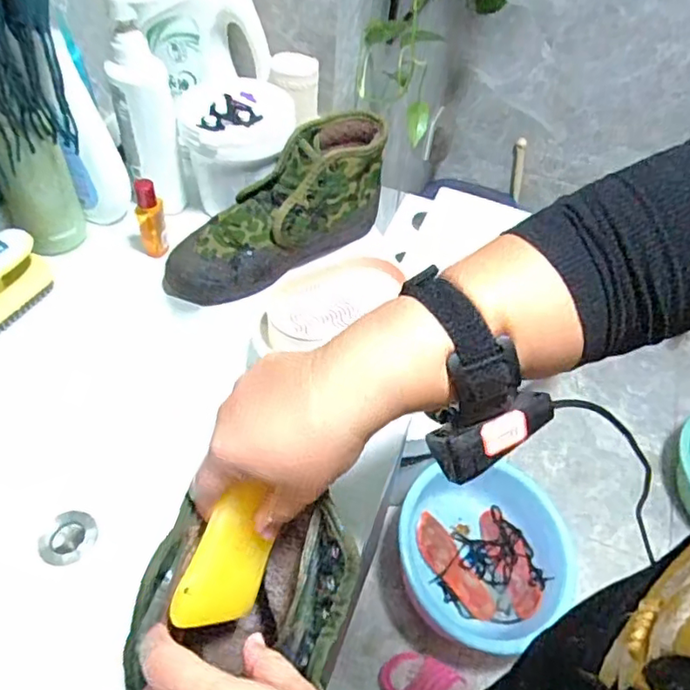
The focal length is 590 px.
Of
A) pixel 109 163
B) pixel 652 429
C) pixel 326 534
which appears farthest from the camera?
pixel 652 429

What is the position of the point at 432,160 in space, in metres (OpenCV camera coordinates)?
(0.230, -0.484, 1.561)

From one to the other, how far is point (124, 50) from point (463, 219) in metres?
0.955

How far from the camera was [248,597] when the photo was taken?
36.0cm

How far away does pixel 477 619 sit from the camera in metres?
1.160

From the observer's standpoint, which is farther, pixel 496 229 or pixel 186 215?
pixel 496 229

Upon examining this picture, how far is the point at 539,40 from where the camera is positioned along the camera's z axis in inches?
53.61

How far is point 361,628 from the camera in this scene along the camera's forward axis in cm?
118.9

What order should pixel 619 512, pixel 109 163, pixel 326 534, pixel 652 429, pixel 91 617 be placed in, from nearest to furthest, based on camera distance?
pixel 326 534 < pixel 91 617 < pixel 109 163 < pixel 619 512 < pixel 652 429

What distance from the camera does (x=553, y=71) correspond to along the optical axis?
4.568 ft

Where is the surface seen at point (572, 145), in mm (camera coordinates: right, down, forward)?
(545, -478, 1422)

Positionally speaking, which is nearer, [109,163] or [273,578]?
[273,578]

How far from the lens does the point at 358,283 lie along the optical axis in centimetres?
62.6

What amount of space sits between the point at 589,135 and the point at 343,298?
3.529ft

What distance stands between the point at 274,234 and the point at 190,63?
0.846ft

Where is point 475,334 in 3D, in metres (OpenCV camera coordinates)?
(0.066, -0.005, 0.299)

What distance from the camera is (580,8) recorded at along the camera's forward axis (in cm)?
129.0

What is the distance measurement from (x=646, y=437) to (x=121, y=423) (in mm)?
1336

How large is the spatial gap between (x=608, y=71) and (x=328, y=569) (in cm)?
138.4

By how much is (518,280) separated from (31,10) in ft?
1.477

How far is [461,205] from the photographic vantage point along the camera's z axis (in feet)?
4.596

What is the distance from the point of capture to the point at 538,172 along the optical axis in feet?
5.152

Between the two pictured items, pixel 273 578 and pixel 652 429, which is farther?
pixel 652 429
